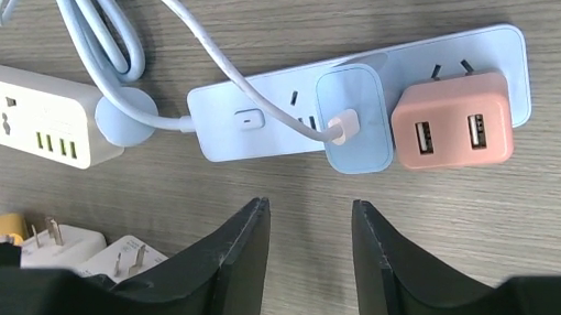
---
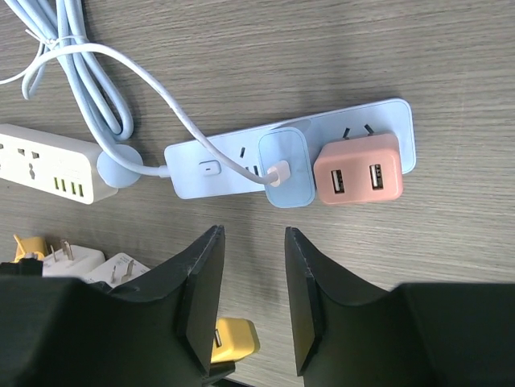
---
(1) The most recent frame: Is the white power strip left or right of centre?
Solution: Left.
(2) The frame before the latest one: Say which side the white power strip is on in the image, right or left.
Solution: Left.
